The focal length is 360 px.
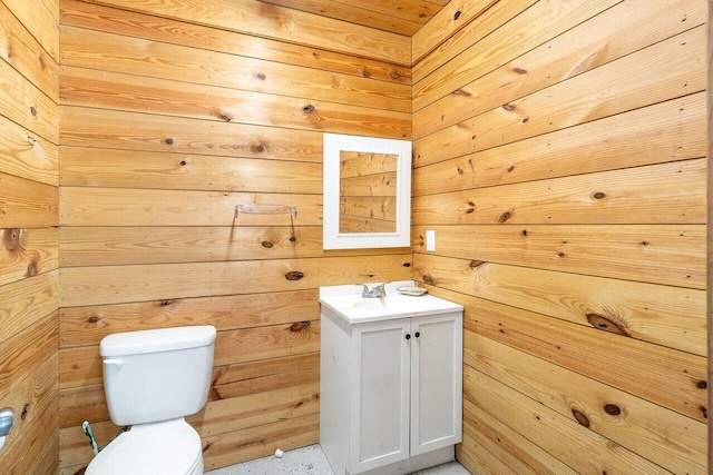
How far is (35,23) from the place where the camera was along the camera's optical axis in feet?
4.41

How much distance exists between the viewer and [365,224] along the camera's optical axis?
206 centimetres

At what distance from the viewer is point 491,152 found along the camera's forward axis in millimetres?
1600

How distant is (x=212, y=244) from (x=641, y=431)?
1787mm

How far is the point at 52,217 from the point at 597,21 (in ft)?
7.10

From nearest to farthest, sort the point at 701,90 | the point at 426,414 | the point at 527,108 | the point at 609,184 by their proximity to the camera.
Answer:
1. the point at 701,90
2. the point at 609,184
3. the point at 527,108
4. the point at 426,414

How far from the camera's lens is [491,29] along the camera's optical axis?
1.60 meters

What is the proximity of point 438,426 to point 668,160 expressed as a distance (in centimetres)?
144

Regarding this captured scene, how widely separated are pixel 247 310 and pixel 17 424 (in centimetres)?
90

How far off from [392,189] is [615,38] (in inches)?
47.5

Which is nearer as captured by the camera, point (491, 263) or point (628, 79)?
point (628, 79)

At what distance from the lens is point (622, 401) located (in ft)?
3.67

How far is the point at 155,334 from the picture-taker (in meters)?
1.59

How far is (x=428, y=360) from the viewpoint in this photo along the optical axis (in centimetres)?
172

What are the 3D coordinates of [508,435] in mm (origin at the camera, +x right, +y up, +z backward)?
(646, -843, -1535)

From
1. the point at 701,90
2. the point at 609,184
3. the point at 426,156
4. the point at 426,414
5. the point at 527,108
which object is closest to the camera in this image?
the point at 701,90

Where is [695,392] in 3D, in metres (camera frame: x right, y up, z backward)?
(0.89, -0.41, -0.95)

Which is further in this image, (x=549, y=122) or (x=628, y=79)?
(x=549, y=122)

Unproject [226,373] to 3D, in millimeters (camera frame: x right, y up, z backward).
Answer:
(-648, -678, -1803)

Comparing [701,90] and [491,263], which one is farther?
[491,263]

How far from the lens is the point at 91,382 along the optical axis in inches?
63.7

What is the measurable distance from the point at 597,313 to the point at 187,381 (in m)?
1.60

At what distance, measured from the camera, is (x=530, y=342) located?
1.43 metres
